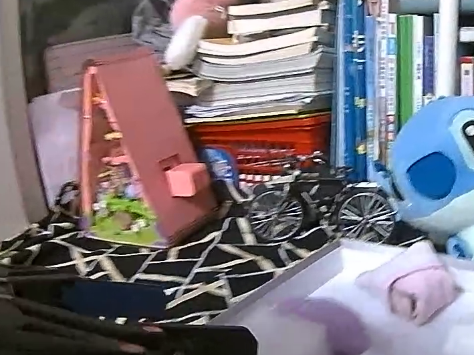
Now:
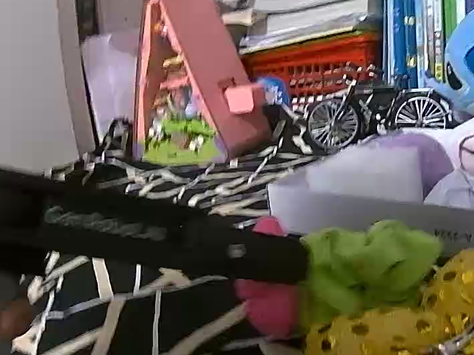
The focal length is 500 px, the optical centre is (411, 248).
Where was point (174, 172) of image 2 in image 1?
[115, 259]
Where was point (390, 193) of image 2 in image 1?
out of view
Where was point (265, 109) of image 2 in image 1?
[210, 187]
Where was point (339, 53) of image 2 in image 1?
[286, 134]
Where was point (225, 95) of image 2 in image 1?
[166, 177]
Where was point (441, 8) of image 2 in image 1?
[396, 88]
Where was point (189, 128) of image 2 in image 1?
[131, 209]
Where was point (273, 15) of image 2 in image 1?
[220, 83]
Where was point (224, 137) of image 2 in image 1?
[164, 225]
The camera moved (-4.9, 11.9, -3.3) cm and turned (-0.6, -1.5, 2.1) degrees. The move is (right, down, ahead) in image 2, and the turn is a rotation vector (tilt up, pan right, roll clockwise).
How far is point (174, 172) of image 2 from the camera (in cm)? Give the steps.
Match in image 1: (115, 259)
Lens distortion: too large to triangulate
Estimated depth ≈ 58.1 cm
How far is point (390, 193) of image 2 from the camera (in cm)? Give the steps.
Match in image 1: out of view, so can't triangulate
Estimated depth ≈ 32.8 cm
